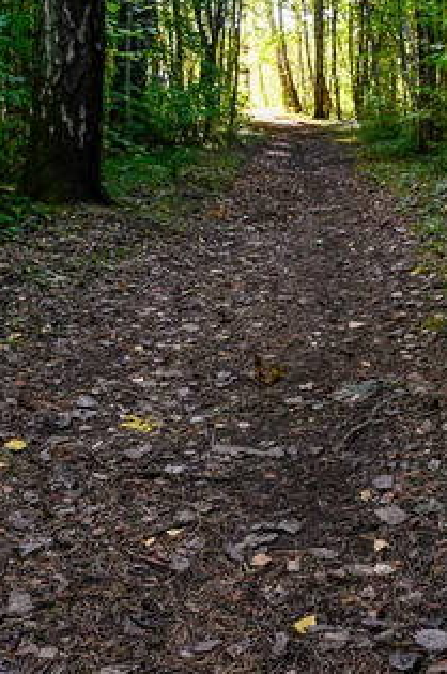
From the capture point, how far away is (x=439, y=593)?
262 cm

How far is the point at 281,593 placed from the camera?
2.73m

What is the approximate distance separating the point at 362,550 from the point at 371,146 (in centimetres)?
1380

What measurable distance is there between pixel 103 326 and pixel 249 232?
338 centimetres

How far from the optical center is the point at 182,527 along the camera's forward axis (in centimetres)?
314

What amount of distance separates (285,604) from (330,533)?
427 mm

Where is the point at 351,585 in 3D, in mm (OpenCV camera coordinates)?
(481, 903, 2726)

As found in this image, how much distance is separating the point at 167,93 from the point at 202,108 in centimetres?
174

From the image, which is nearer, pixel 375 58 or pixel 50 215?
pixel 50 215

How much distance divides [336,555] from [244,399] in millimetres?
1445

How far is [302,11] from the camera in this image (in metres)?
29.8

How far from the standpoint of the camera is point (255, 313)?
551 cm

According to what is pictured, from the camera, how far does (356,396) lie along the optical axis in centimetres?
403

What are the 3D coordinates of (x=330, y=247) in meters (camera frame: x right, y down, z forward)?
(1.16, -0.98, 7.28)

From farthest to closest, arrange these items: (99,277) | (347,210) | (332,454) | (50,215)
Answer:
(347,210) > (50,215) > (99,277) > (332,454)

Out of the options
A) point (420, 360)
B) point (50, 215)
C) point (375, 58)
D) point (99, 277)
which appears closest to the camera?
point (420, 360)

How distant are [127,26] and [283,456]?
35.4 ft

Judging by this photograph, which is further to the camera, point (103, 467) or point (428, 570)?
point (103, 467)

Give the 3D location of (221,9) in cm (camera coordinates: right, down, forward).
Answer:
(-6, -847, 1659)

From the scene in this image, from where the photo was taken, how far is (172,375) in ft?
15.0

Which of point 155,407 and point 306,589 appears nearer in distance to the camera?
point 306,589

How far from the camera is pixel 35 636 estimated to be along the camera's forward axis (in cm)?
260

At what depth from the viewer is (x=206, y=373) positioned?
15.0ft
